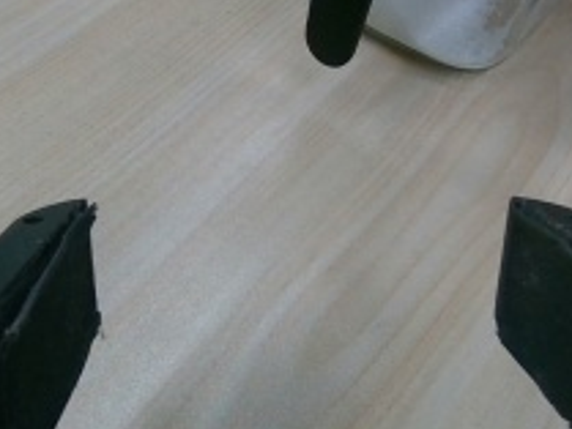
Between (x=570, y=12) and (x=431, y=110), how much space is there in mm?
75

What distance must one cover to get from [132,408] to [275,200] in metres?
0.064

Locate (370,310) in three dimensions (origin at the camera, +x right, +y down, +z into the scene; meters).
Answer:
(0.020, 0.023, 0.147)

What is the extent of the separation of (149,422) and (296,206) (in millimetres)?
66

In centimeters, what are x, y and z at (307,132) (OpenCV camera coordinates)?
(0.6, -2.4, 17.6)

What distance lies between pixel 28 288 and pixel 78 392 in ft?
0.215

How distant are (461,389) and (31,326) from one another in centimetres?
10.0

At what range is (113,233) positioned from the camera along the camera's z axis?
0.501 feet

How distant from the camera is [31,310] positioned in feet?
0.235

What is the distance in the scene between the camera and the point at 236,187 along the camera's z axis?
16.4cm

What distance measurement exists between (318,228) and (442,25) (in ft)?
0.265

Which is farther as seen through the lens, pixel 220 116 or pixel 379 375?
pixel 220 116

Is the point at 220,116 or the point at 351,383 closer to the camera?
the point at 351,383

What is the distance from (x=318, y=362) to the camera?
0.139 metres

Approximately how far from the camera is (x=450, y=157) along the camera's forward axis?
0.174 meters

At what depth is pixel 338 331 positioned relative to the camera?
0.470 ft

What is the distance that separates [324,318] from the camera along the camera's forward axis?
0.475ft

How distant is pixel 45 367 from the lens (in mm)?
77

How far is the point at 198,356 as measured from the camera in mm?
137

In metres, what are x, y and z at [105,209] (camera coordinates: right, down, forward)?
(-0.049, -0.001, 0.157)
